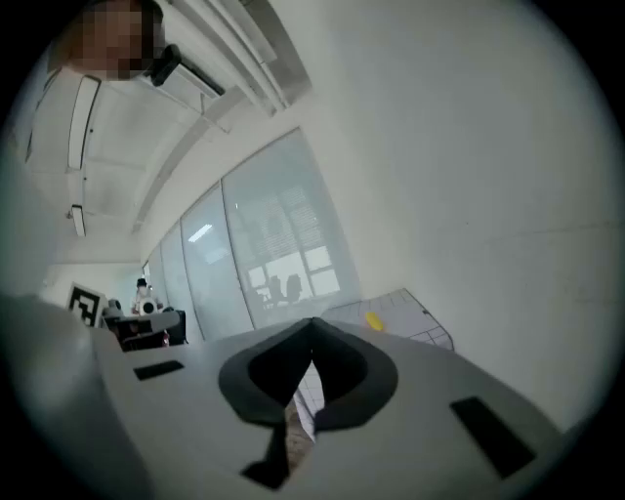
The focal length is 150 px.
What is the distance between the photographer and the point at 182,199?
172.4 cm

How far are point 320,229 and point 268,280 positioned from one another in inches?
24.51

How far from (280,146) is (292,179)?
15.30 inches

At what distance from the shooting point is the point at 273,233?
1198mm

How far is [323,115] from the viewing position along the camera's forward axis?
3.470 feet

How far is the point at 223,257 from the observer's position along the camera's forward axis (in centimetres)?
139.4

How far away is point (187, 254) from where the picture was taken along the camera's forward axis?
163.4cm

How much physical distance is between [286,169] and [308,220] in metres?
0.505

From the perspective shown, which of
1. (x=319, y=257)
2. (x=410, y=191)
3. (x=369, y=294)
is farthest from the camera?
(x=319, y=257)

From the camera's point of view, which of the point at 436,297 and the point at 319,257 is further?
the point at 319,257

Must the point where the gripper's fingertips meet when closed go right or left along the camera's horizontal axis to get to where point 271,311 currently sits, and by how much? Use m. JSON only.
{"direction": "left", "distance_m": 0.351}

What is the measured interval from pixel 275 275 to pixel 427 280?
1.040 m

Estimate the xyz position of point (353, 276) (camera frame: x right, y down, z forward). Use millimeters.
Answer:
(281, 203, 999)

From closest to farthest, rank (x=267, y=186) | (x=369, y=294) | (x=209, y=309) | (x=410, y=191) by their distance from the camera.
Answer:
(x=410, y=191) < (x=369, y=294) < (x=267, y=186) < (x=209, y=309)

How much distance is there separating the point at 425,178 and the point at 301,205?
0.918 m

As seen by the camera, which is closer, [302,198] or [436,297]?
[436,297]

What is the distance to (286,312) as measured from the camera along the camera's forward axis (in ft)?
3.813

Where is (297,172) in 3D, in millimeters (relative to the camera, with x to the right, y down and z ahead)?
(-128, -624, 1135)

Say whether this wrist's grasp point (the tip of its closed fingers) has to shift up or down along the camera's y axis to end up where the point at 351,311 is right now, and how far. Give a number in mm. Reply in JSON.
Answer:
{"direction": "down", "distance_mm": 332}

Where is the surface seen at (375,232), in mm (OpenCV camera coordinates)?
(420, -100, 942)

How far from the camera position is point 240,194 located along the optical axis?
52.22 inches

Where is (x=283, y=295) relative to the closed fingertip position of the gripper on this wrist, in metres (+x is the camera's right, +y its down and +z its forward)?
(-0.233, 0.340, 1.063)

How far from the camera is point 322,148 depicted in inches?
41.75

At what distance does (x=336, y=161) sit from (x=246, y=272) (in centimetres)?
122.6

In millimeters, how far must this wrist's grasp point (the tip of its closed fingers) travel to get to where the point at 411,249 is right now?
634

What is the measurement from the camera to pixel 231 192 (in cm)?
136.8

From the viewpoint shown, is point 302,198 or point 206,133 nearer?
point 302,198
